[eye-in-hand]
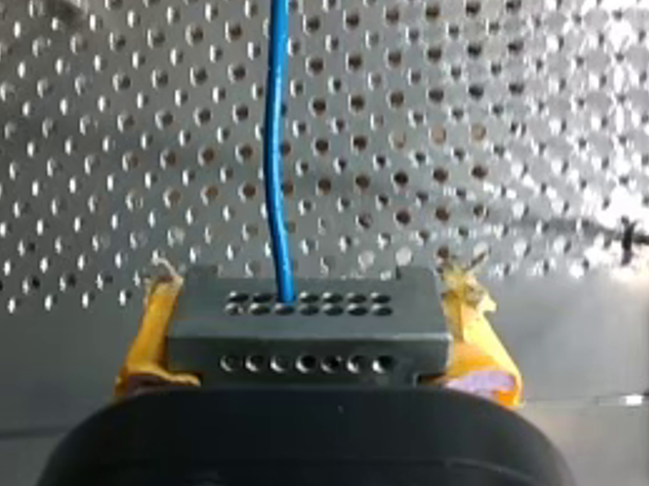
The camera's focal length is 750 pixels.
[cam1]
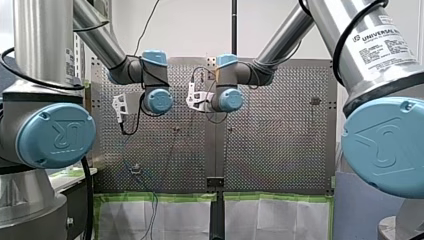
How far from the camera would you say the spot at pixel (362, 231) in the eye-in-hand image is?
0.413 meters
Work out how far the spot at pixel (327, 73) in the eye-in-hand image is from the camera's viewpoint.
0.404 meters
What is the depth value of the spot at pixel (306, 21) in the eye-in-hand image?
0.400 meters
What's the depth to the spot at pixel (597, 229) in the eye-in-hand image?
0.408 meters
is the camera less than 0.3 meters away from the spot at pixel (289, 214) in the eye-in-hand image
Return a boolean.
false
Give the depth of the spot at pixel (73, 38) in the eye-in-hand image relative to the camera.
0.403 meters
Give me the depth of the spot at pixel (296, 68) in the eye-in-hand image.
0.404 meters
